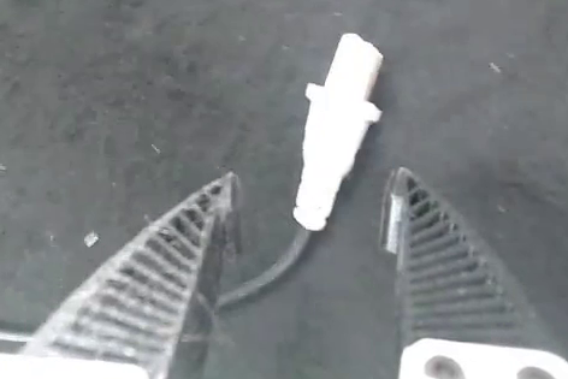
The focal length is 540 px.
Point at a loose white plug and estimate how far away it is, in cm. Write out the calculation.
Location: (338, 129)
Endpoints: (333, 207), (350, 33)
Apparent size = √((350 - 333)² + (207 - 33)²) = 175 px
Actual size ≈ 5.1 cm
Depth = focal length · actual size / apparent size = 540 · 5.1 / 175 = 15.7 cm
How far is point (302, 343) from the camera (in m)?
0.158
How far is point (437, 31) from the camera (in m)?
0.161
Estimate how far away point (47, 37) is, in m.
0.180
